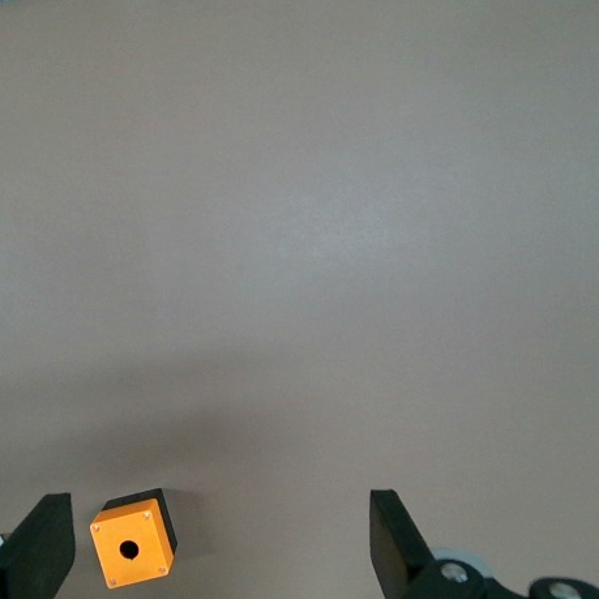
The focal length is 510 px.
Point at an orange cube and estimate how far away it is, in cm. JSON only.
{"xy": [135, 539], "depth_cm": 56.1}
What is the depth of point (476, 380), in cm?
60.1
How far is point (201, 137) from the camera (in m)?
0.588
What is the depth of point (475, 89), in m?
0.577
